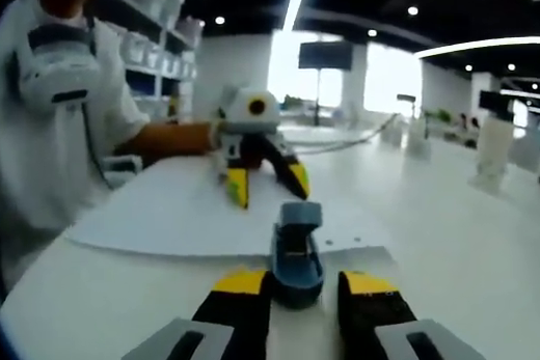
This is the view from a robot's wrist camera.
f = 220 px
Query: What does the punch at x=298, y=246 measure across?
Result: 2.5 cm.
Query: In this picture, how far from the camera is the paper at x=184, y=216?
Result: 19.4 cm.
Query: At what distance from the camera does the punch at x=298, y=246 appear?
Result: 11.7 cm.
